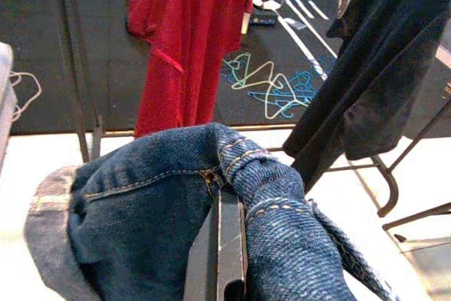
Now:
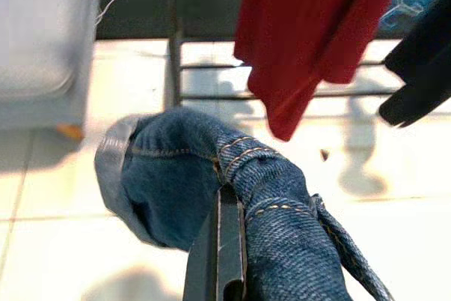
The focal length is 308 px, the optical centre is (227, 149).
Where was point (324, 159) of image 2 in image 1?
hidden
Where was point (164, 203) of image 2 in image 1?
on the gripper
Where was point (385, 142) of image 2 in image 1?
hidden
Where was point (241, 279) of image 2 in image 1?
on the gripper
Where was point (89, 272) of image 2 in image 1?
out of view
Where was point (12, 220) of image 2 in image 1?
out of view
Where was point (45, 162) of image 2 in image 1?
out of view
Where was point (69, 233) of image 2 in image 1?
out of view
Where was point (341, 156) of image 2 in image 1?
hidden
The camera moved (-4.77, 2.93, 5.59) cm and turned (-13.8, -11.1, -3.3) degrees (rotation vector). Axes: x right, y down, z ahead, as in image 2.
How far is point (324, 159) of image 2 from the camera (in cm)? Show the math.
In image 1: hidden, so can't triangulate
Estimated depth ≈ 88.2 cm
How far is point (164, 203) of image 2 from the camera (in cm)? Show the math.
In image 1: it moves with the camera, so can't triangulate
Estimated depth ≈ 16.0 cm
